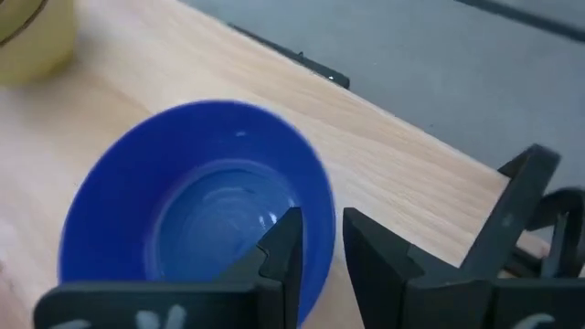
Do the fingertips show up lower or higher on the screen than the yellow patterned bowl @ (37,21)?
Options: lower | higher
lower
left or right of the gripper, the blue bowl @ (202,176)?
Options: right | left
left
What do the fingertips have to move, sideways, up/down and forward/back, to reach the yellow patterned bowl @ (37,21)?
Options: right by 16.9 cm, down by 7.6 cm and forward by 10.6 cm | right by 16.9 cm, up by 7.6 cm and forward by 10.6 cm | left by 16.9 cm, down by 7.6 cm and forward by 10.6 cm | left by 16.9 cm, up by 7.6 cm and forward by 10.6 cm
left by 16.9 cm, up by 7.6 cm and forward by 10.6 cm
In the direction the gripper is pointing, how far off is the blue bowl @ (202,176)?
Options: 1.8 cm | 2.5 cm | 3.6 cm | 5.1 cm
5.1 cm
